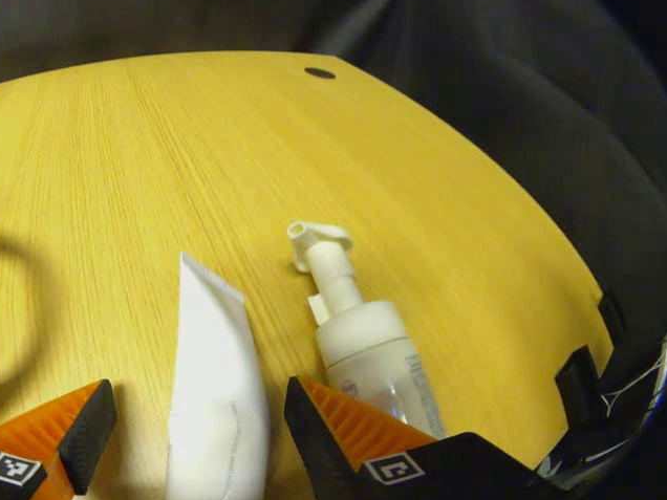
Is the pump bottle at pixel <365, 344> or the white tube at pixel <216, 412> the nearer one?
the white tube

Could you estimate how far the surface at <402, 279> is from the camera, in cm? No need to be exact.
24 centimetres

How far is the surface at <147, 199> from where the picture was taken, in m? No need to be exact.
0.21 metres

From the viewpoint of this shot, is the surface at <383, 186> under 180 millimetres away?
no

